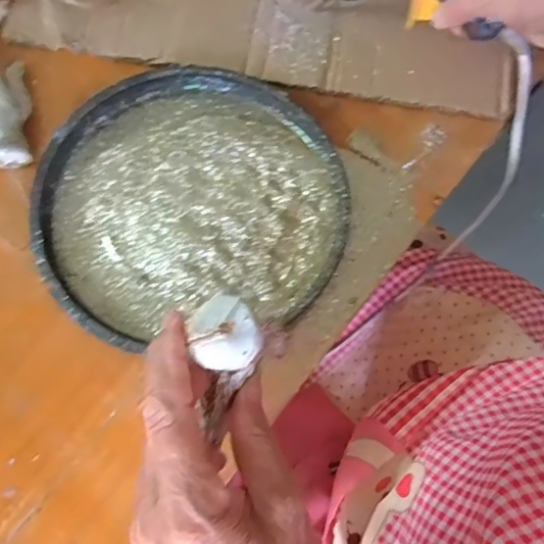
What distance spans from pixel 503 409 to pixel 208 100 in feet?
1.10

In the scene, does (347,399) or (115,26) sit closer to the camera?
(115,26)

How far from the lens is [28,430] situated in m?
0.40

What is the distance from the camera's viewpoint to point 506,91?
18.34 inches

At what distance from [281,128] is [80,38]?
0.606 feet

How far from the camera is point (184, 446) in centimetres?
20.9

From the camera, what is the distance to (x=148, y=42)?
483 mm

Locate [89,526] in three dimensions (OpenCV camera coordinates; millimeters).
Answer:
(-122, 170, 373)

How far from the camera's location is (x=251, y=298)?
0.41 m

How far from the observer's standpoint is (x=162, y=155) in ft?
1.46

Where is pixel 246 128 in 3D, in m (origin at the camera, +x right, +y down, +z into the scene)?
(-0.021, -0.116, 0.459)

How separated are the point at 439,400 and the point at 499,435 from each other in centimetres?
9.3

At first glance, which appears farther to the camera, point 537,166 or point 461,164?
point 537,166

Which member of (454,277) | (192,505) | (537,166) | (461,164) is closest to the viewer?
(192,505)

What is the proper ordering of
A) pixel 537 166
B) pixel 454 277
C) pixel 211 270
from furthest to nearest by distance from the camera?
pixel 537 166 → pixel 454 277 → pixel 211 270

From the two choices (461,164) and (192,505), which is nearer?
(192,505)

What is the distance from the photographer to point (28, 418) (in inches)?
15.72

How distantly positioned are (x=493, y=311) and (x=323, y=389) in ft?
0.59

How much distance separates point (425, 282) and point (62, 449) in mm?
354

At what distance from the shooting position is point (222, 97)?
46.3 centimetres

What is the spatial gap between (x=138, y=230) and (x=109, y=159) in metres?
0.06

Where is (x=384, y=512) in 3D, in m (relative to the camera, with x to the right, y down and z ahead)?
(0.081, 0.172, 0.398)

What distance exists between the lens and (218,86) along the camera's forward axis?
464mm
